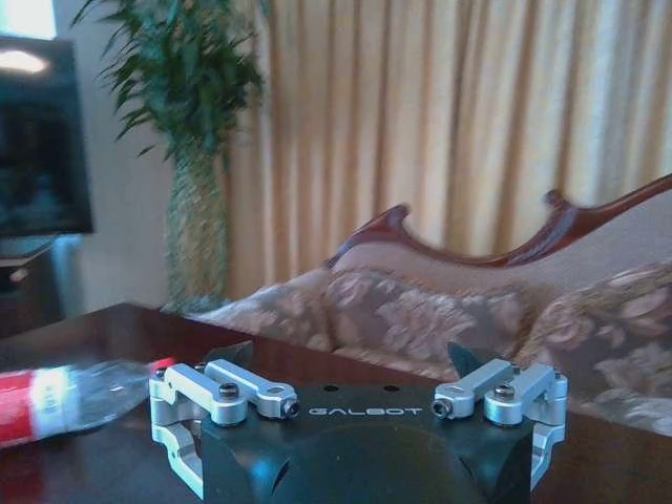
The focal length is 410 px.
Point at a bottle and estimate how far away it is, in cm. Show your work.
Pixel: (63, 397)
Edges: (82, 368), (90, 427)
Size in the image = sqrt((90 - 82)**2 + (427 - 368)**2) = 60 px
Physical size ~ 5.3 cm
Distance = focal length * physical size / size in the image = 410 * 5.3 / 60 = 36.2 cm
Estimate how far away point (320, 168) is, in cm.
241.9
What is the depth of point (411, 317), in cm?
141.6
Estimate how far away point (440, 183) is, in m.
2.082
